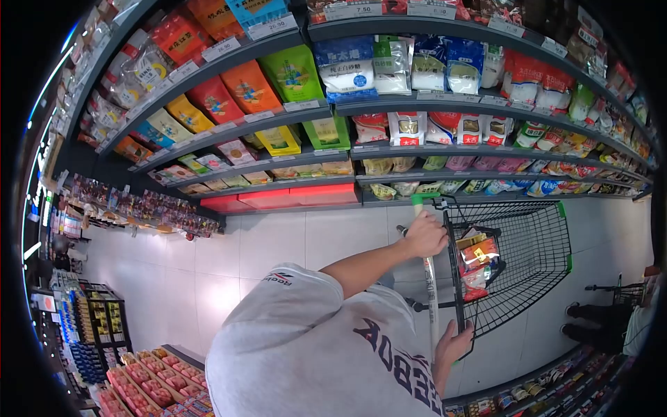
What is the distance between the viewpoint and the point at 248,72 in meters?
0.431

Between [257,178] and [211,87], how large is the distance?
67.8cm

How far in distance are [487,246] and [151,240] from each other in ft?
10.585

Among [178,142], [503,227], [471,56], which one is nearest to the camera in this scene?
[471,56]

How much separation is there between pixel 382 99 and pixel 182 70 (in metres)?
0.556

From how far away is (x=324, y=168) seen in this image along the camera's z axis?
105.7 centimetres

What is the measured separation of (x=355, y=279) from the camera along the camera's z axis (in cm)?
41.0

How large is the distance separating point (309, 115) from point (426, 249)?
50.3cm

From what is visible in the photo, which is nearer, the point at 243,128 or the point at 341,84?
the point at 341,84

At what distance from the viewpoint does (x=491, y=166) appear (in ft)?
3.091

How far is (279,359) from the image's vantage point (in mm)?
143

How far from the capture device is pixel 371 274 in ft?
1.403

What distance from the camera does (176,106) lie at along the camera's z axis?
46.9 centimetres

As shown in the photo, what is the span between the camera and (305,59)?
42.0cm

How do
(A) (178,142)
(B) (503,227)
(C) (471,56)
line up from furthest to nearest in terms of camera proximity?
1. (B) (503,227)
2. (A) (178,142)
3. (C) (471,56)

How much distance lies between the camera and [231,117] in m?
0.571

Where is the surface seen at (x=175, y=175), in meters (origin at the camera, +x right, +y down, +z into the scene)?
(-0.938, -0.240, 0.925)

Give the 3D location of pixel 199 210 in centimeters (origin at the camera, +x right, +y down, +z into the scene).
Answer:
(-107.0, -5.6, 136.0)

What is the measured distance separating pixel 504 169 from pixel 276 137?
1187 millimetres

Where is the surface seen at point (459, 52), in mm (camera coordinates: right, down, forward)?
(329, -462, 393)

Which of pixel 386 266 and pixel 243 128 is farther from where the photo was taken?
pixel 243 128

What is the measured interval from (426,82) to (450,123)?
30.1 centimetres

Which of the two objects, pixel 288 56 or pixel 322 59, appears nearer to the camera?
pixel 288 56
